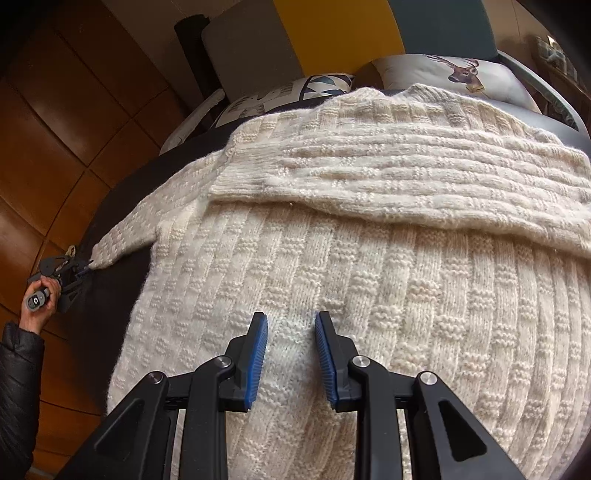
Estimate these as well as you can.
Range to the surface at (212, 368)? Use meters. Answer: Roughly 0.072 m from the viewpoint.
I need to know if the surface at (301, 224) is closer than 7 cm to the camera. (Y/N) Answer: N
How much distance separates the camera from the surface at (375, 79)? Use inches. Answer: About 21.1 in from the camera.
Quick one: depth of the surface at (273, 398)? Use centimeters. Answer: It's 11.1 cm away.
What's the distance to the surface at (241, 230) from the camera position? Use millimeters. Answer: 179 mm.
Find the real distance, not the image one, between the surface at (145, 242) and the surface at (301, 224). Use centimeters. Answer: They're about 24.7 cm apart.
